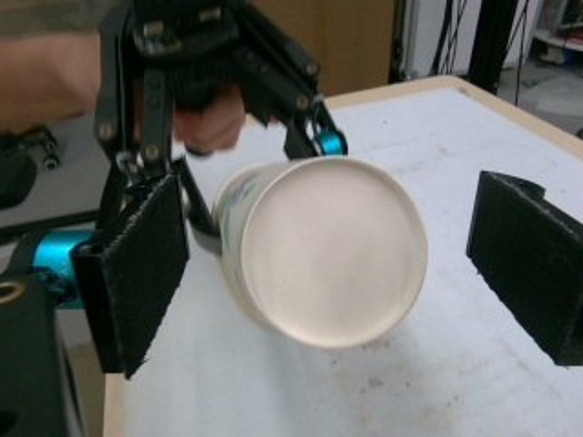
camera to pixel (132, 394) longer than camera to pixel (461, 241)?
No

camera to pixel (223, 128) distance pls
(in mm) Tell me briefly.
Somewhere near 249 millimetres.

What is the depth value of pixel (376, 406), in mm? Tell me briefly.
About 248 millimetres from the camera.

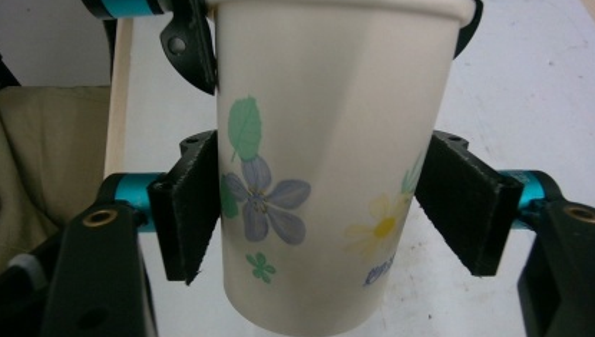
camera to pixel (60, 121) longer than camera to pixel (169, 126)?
Yes

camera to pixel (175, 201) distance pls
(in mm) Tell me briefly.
Somewhere near 69 millimetres.

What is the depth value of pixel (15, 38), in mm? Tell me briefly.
About 895 millimetres from the camera.

